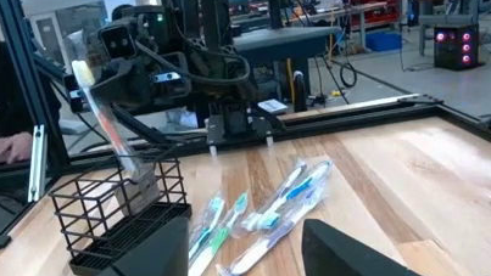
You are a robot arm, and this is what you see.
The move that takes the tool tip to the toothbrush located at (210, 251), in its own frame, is 10 millimeters to the left, 182 millimeters down and 277 millimeters forward.
